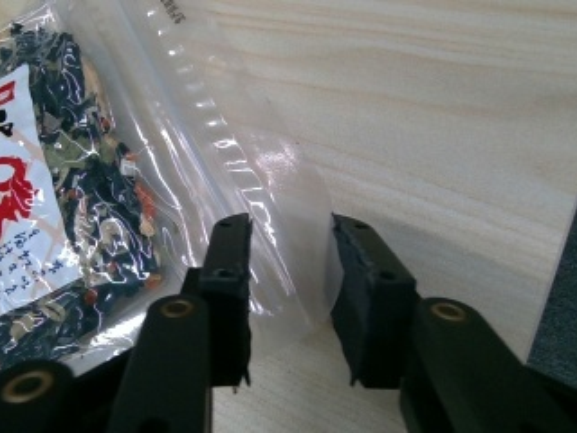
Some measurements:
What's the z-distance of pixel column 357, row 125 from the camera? 12.9 cm
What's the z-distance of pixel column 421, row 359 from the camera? 6.9 cm
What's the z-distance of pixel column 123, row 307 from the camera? 11.9 cm
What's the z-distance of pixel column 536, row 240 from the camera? 11.2 cm
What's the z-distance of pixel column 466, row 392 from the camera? 5.1 cm
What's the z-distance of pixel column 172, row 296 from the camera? 6.9 cm
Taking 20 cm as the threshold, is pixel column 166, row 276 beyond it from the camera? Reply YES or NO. NO
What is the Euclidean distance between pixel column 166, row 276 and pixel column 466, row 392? 9.2 cm
